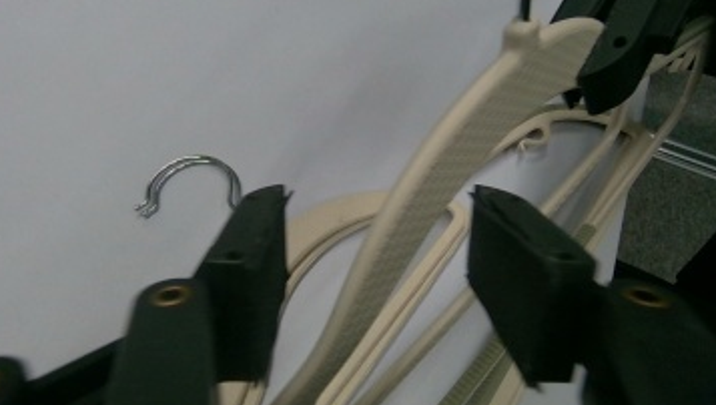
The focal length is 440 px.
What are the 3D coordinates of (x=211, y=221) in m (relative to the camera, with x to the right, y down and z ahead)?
(-0.078, 0.010, 0.228)

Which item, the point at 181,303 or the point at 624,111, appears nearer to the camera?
the point at 181,303

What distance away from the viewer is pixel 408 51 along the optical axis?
32.3 cm

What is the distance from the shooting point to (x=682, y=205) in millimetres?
1066

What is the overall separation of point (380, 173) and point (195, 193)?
105 millimetres

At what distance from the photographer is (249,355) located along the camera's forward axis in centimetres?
7.8

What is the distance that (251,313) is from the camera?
0.249 ft

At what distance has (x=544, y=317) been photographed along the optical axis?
7.5cm

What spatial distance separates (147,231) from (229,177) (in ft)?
0.172

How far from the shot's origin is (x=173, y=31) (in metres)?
0.317

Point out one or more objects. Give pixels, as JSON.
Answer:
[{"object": "raised hanger", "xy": [470, 135]}]

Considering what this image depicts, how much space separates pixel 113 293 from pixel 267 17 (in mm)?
236

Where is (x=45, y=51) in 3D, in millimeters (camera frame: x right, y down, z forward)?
(-224, -108, 294)

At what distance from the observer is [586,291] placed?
74 mm

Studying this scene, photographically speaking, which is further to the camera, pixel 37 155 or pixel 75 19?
pixel 75 19

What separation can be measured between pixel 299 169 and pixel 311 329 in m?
0.095

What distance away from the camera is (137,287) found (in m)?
0.204
